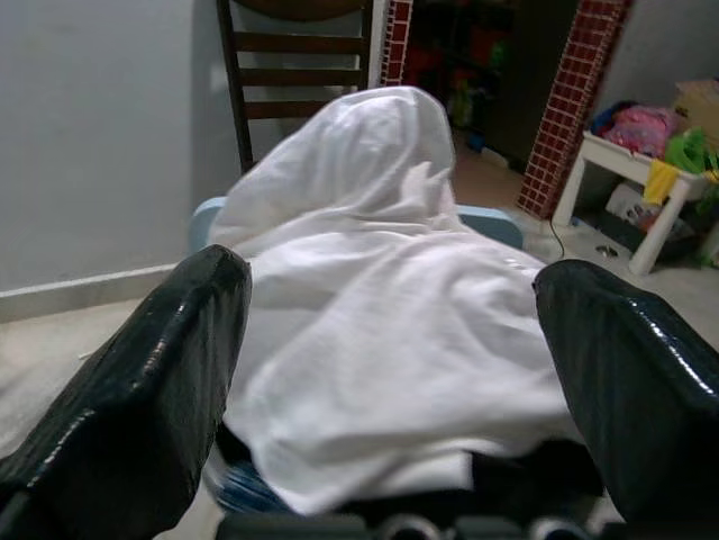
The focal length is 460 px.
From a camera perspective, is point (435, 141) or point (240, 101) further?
point (240, 101)

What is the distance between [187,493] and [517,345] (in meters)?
0.226

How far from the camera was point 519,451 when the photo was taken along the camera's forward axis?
0.791 ft

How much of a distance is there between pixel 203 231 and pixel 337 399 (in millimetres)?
309

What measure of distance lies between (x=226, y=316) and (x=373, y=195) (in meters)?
0.246

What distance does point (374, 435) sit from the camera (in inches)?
8.79

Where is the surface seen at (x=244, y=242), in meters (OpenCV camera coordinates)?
(-0.094, -0.020, 0.376)

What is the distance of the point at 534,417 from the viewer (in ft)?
0.795

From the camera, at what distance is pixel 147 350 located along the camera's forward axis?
0.062 meters

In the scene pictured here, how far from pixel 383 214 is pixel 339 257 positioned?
0.052m

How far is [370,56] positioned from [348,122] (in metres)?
0.986

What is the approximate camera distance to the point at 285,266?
298mm

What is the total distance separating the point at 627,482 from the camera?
0.235 ft

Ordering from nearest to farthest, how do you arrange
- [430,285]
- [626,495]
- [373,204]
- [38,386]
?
[626,495] → [430,285] → [373,204] → [38,386]

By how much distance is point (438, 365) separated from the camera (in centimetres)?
24.8

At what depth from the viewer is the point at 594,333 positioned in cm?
7.9

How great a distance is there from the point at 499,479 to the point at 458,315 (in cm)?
8.9

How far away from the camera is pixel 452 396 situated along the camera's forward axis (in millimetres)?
238

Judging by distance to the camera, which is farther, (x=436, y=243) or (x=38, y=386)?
(x=38, y=386)

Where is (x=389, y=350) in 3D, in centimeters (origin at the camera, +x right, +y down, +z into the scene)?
(1.7, 4.6, 25.2)

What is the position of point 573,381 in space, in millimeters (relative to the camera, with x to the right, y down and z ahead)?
(42, 23, 89)

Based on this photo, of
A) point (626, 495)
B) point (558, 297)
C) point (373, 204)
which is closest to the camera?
point (626, 495)

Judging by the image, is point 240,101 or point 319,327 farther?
point 240,101
